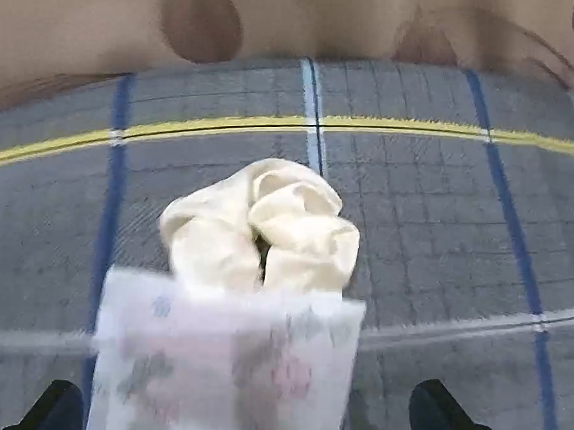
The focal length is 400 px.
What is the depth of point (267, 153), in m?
0.188
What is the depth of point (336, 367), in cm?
12.9
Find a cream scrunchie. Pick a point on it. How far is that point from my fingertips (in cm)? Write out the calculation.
Where the fingertips would meet: pixel (251, 379), depth ≈ 12.9 cm
Cream scrunchie: pixel (280, 201), depth ≈ 15.2 cm
Ahead = object depth − fingertip depth = 15.2 − 12.9 = 2.3 cm
Right of the fingertips ≈ 1.1 cm
Down from the fingertips ≈ -6.3 cm
Distance = √(ahead² + right² + down²) = √(2.3² + 1.1² + (-6.3)²) = 6.8 cm
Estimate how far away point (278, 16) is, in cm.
17.7
